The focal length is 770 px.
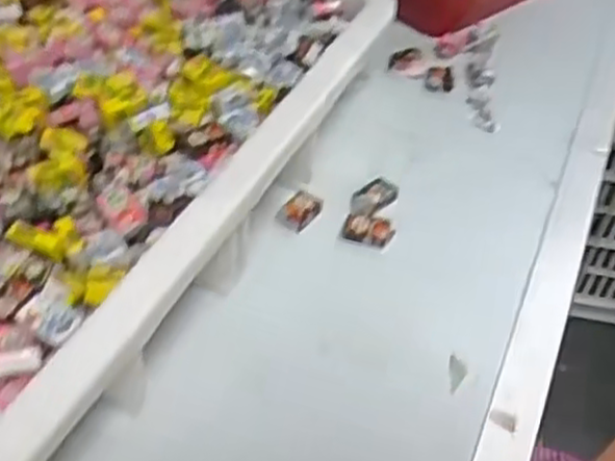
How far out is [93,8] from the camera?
503 mm

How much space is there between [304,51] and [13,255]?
212 millimetres

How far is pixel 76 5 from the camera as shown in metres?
0.51

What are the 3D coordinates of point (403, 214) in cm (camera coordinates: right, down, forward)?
(5.8, -0.9, 47.0)

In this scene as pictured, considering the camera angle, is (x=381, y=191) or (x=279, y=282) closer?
(x=279, y=282)

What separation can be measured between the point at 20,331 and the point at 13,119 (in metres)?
0.13

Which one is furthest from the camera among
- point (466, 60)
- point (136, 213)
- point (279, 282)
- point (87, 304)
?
point (466, 60)

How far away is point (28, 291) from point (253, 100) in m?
0.17

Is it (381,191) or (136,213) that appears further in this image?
(381,191)

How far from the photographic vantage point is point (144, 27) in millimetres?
511

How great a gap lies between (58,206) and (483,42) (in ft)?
1.21

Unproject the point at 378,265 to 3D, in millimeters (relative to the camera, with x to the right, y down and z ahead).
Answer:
(41, 21, 450)

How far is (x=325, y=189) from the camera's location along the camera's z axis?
0.47 metres

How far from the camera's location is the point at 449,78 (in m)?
0.57

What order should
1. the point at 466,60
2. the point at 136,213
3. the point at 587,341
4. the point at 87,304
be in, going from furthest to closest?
the point at 587,341, the point at 466,60, the point at 136,213, the point at 87,304

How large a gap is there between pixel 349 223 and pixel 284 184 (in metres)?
0.05

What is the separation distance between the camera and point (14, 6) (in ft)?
1.64

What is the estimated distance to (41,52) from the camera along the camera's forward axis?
463mm

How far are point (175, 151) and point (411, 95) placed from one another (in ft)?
0.68

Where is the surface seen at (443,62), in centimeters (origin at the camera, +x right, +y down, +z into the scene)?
(10.4, -12.8, 59.0)

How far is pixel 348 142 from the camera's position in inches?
19.81

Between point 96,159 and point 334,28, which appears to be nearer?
point 96,159

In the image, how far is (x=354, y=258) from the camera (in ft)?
1.47
